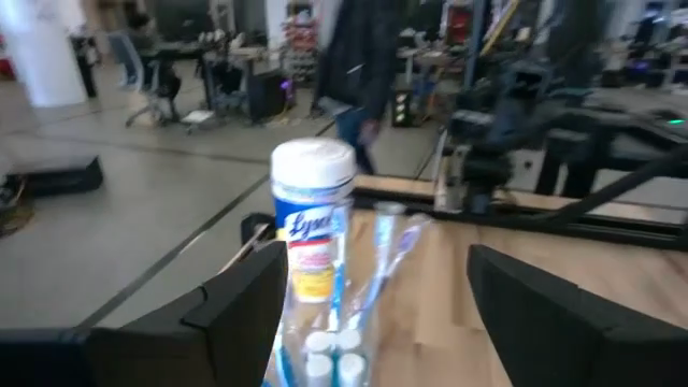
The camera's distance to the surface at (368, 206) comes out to 0.754 m.
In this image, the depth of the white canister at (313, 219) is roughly 0.429 m.
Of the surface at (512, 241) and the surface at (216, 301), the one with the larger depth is the surface at (512, 241).
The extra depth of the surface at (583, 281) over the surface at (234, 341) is 0.484 m.
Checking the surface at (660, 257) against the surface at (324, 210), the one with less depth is the surface at (324, 210).
